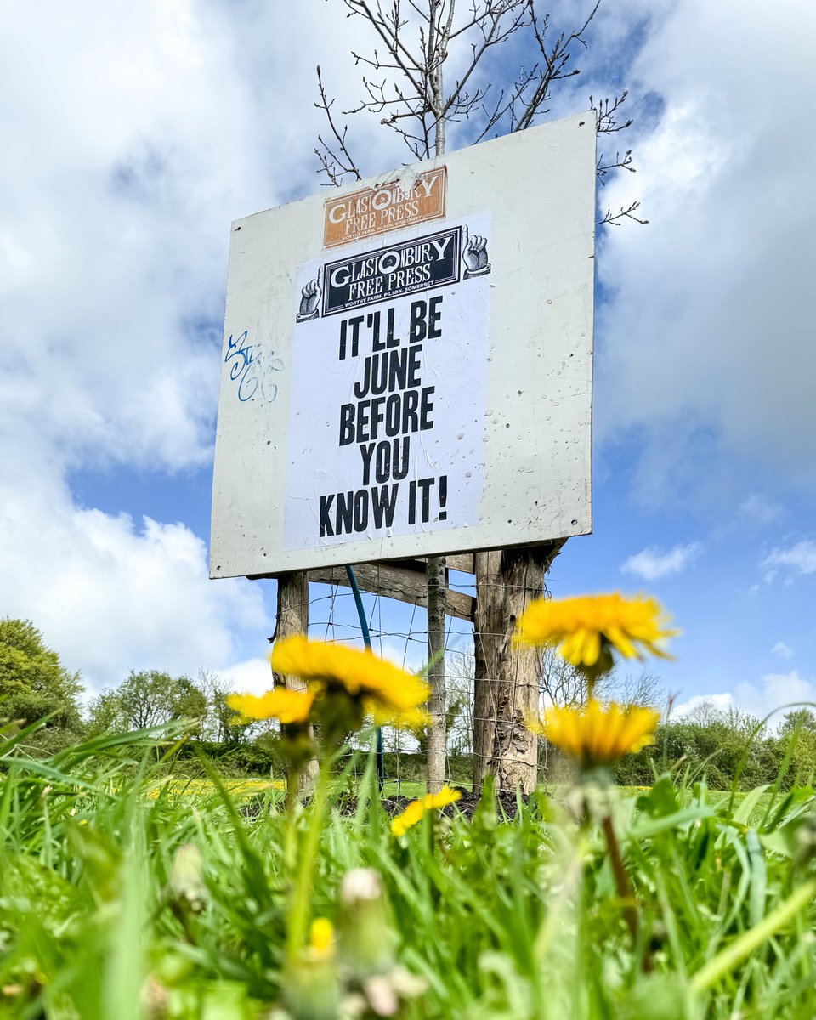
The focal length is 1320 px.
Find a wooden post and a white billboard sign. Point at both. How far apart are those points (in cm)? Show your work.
Wooden post: pixel (506, 666), depth: about 262.3 cm
White billboard sign: pixel (410, 362), depth: about 270.1 cm
Difference in the image plane: about 64.0 cm
Depth difference = 270.1 - 262.3 = 7.8 cm
Distance = sqrt(difference in the image plane^2 + depth difference^2) = sqrt(64.0^2 + 7.8^2) = 64.5 cm
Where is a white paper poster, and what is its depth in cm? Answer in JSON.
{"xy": [388, 388], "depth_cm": 271.7}
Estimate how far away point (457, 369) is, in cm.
264.5
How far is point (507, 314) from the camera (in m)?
2.622
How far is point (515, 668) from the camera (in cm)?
261.8
